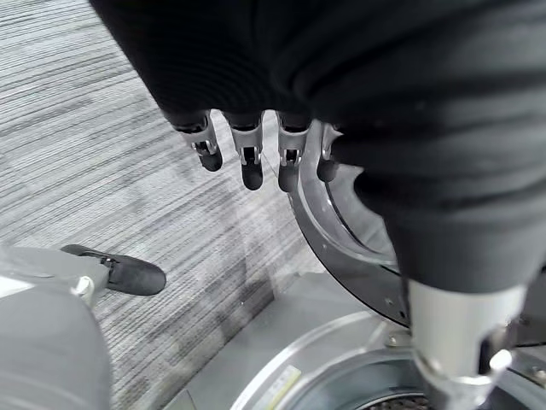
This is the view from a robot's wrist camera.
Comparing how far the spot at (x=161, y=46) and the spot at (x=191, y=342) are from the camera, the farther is the spot at (x=191, y=342).
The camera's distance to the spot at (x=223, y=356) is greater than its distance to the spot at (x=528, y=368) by 0.267 meters.
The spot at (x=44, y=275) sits 0.243 meters from the camera.
